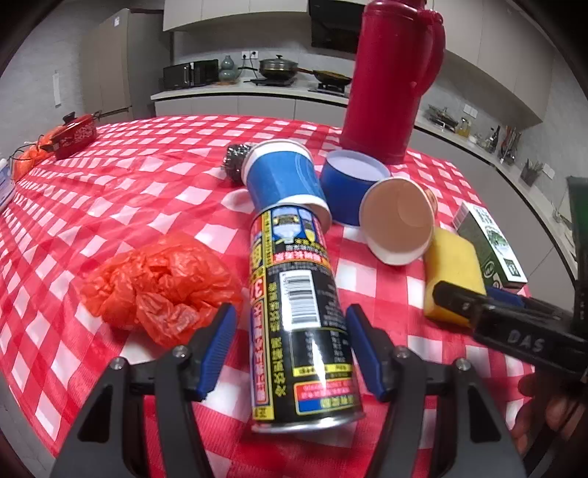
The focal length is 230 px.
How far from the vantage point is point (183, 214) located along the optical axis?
0.21 metres

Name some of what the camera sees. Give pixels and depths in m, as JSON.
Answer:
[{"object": "checked tablecloth", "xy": [110, 206], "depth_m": 0.212}, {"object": "steel scourer", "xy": [235, 162], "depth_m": 0.230}, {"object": "crumpled orange bag", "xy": [162, 287], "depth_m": 0.103}, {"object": "blue cup", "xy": [283, 180], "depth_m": 0.165}, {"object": "red cup", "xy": [399, 224], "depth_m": 0.165}, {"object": "spray can", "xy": [300, 316], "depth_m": 0.096}]

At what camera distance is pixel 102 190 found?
9.32 inches

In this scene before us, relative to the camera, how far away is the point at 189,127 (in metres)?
0.42

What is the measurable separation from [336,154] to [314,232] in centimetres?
12.9

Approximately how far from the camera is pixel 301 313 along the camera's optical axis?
97 millimetres

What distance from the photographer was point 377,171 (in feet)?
0.67

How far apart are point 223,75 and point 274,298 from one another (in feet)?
7.22

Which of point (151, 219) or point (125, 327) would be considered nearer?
point (125, 327)

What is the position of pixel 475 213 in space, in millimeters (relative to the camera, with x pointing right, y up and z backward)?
(237, 47, -206)

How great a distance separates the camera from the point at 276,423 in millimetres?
69

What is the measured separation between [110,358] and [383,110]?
17.54 inches

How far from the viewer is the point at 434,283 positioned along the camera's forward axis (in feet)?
0.52

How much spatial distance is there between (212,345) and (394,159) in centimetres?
39.2

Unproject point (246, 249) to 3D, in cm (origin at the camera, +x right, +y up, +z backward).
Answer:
(-3.3, 0.1, -18.5)

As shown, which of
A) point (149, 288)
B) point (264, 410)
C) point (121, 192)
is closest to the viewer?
point (264, 410)

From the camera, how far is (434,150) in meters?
1.27

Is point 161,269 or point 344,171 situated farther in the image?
point 344,171
